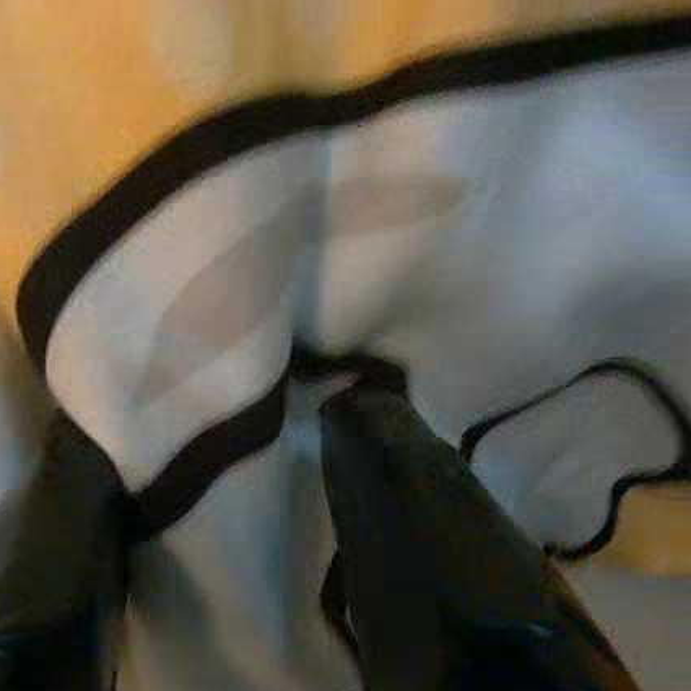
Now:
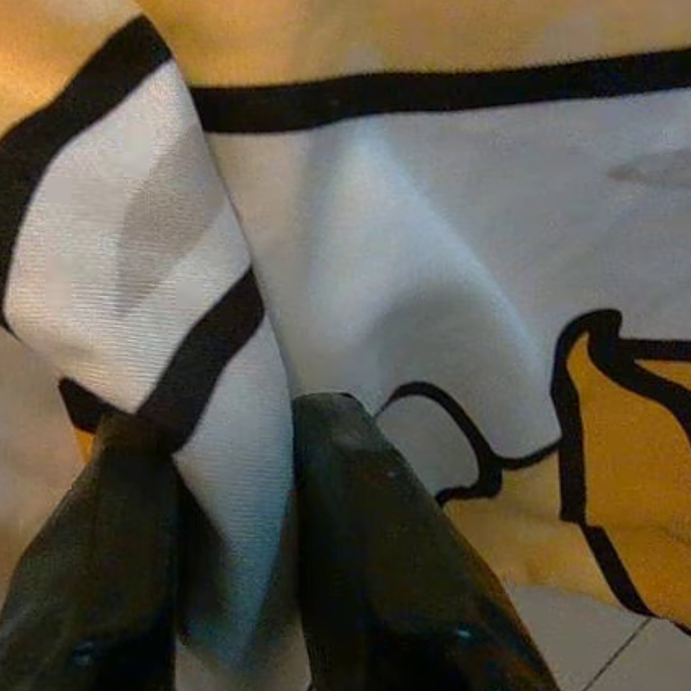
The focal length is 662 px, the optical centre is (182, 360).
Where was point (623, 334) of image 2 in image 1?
out of view
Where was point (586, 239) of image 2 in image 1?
out of view
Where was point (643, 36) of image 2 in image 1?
out of view
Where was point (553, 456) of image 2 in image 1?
out of view
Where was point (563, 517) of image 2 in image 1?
out of view
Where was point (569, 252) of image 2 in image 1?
out of view
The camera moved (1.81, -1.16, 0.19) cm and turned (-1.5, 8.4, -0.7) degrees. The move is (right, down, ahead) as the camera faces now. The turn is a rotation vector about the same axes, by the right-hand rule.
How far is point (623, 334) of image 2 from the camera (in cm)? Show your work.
Match in image 1: out of view, so can't triangulate
Depth ≈ 11.5 cm
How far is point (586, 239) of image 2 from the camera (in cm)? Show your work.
Match in image 1: out of view, so can't triangulate
Depth ≈ 10.4 cm
